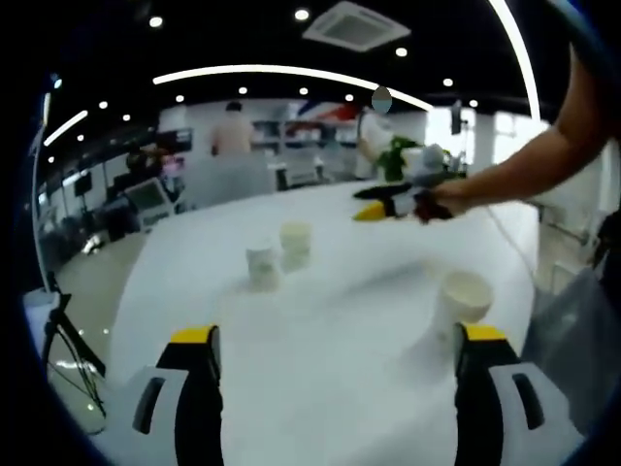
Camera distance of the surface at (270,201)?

About 97.3 centimetres

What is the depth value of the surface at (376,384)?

About 19.8 centimetres

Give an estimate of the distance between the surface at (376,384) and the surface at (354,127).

About 664.2 centimetres

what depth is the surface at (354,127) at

About 573.0 centimetres

